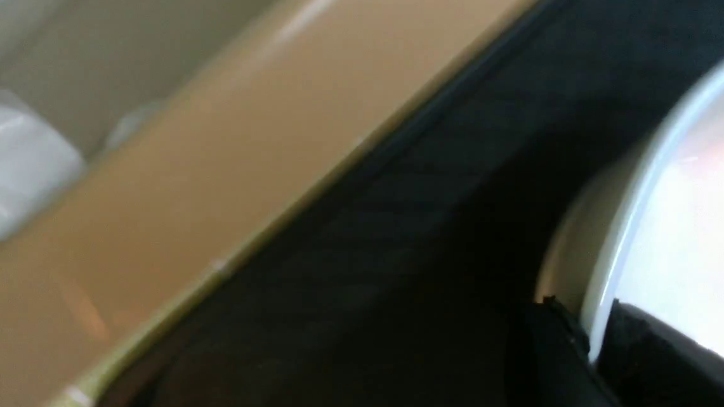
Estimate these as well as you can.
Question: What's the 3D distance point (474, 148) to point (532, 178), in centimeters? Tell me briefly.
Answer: Straight-line distance, point (474, 148) to point (532, 178): 2 centimeters.

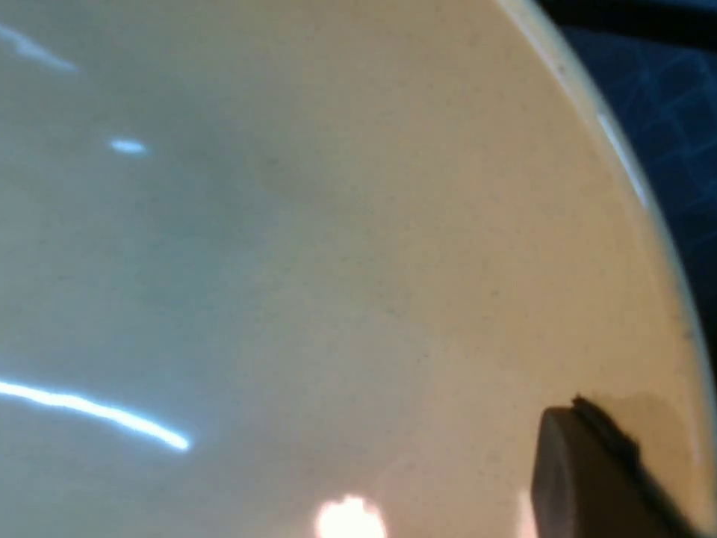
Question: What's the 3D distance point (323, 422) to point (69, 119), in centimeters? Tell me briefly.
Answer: Straight-line distance, point (323, 422) to point (69, 119): 11 centimeters.

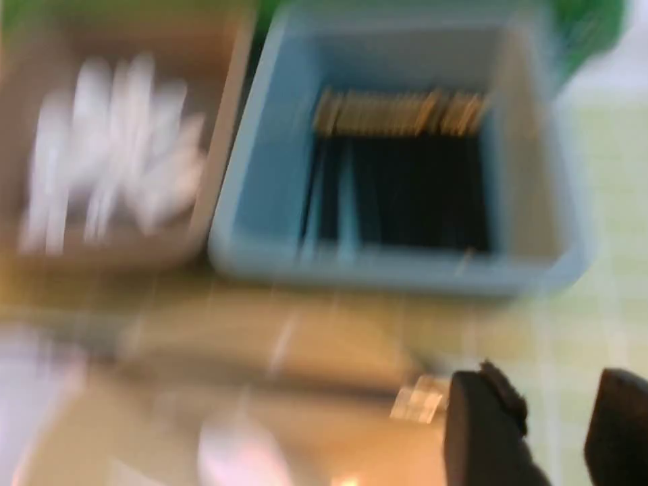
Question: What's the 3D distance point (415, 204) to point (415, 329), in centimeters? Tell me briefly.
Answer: Straight-line distance, point (415, 204) to point (415, 329): 12 centimeters.

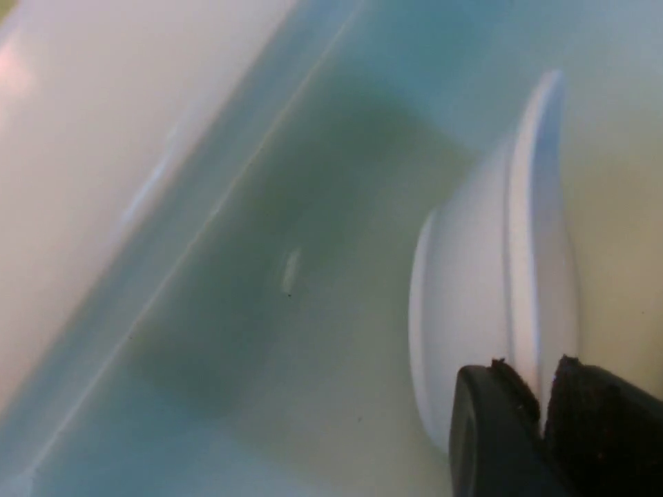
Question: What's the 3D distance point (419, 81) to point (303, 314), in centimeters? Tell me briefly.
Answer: Straight-line distance, point (419, 81) to point (303, 314): 10 centimeters.

